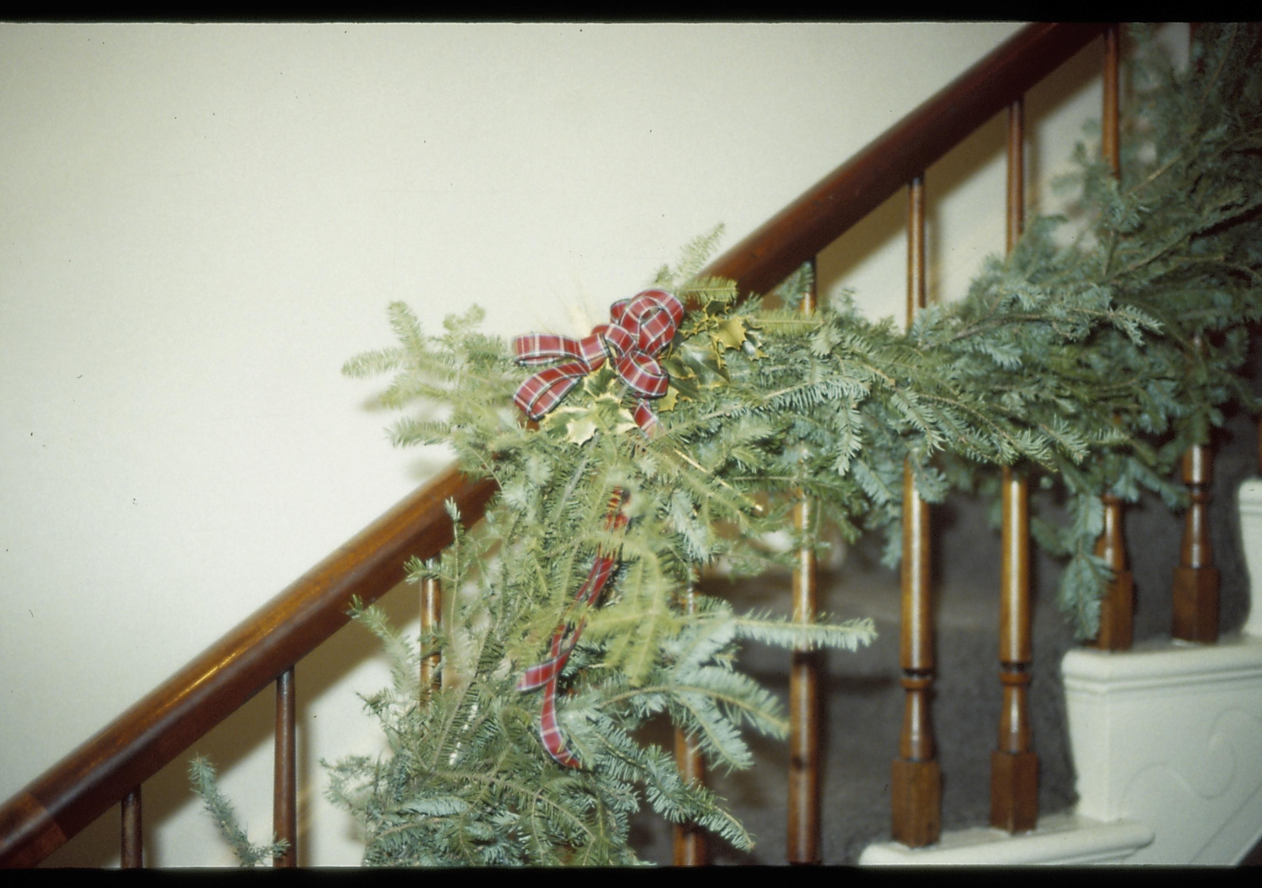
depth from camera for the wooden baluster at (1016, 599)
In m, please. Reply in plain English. From where the picture was taken, the wooden baluster at (1016, 599) is about 1.158 meters away.
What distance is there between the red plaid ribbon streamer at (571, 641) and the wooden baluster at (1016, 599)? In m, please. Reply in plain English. Measured in 3D, the distance from the red plaid ribbon streamer at (571, 641) to the wooden baluster at (1016, 599) is 0.584 meters.
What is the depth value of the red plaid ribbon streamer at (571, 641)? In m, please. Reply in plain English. The distance between the lens and the red plaid ribbon streamer at (571, 641) is 0.857 meters.
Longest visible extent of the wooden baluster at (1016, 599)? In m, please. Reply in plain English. From one end to the other, the wooden baluster at (1016, 599) is roughly 0.851 meters.
